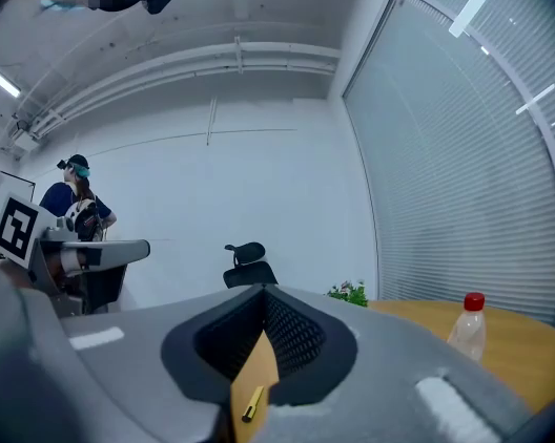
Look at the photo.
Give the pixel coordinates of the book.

Book not found

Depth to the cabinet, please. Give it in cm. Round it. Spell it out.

Not in frame

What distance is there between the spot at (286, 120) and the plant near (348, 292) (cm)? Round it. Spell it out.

One hundred fifty-five centimetres

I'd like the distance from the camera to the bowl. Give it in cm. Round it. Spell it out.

Not in frame

